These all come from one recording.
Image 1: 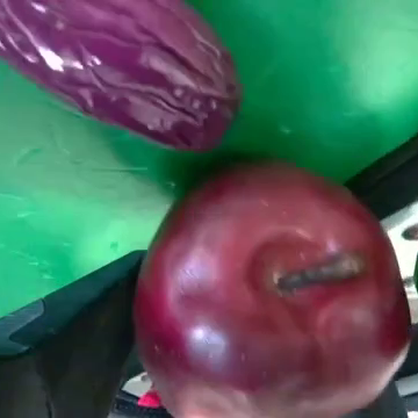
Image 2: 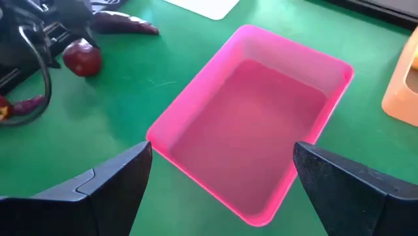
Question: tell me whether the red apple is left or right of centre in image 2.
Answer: left

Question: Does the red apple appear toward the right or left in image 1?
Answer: right

